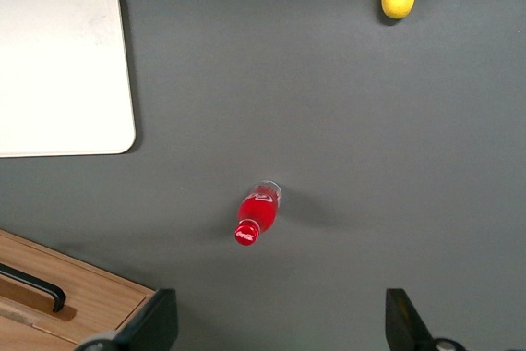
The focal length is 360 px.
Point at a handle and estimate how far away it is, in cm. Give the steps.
Position in the image: (6, 271)
Edges: (7, 265), (63, 305)
Size in the image = sqrt((63 - 7)^2 + (305 - 265)^2) = 69 px
Actual size: about 10.7 cm
Depth = focal length * actual size / size in the image = 360 * 10.7 / 69 = 55.8 cm
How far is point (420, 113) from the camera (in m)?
0.592
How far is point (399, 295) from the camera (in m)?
0.127
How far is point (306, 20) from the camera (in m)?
0.565
